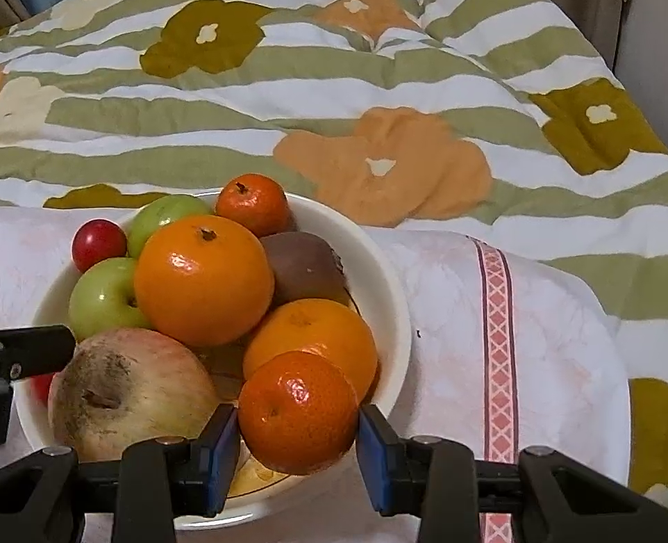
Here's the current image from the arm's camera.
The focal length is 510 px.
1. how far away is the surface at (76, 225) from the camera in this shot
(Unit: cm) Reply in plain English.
Looking through the camera, the surface at (76, 225) is about 35 centimeters away.
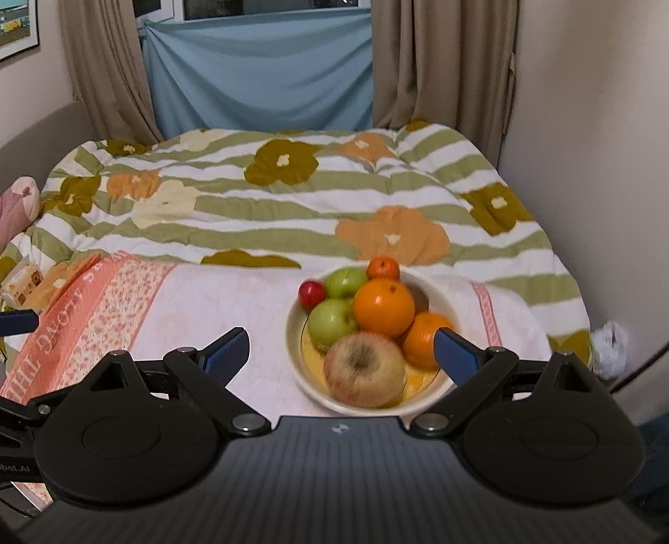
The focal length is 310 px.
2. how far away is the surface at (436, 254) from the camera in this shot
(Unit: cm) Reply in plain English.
Looking through the camera, the surface at (436, 254) is about 71 centimeters away.
